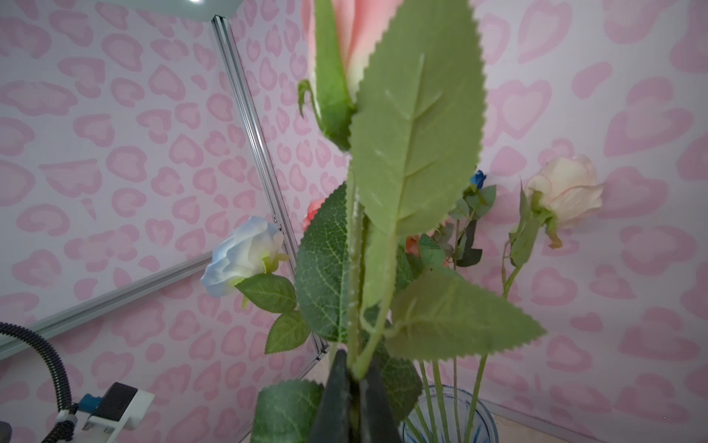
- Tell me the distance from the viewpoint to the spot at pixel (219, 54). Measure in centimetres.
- 68.1cm
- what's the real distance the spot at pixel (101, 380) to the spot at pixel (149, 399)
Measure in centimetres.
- 32.4cm
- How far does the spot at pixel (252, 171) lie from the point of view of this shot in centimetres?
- 72.7cm
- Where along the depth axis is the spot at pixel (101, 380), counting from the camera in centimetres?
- 47.7cm
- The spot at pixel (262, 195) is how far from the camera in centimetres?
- 74.5cm
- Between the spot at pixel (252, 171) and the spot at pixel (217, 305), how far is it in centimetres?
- 35.4cm
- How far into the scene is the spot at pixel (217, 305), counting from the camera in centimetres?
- 63.6cm
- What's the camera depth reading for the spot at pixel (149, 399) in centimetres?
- 28.9cm
